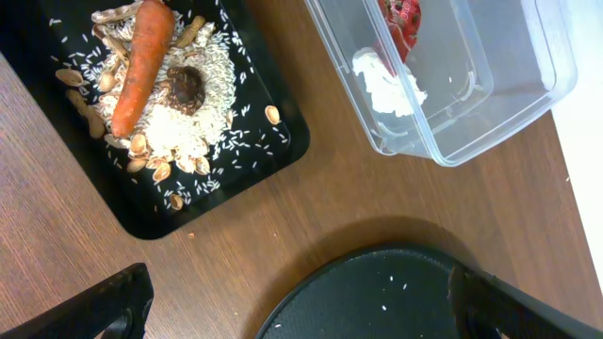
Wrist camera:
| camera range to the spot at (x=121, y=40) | 10.7 in. |
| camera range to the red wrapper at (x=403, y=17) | 12.9 in. |
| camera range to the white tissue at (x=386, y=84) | 13.0 in. |
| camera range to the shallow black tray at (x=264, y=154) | 12.8 in. |
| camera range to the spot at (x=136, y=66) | 10.2 in. |
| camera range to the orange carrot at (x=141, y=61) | 10.3 in. |
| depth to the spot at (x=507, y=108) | 12.8 in. |
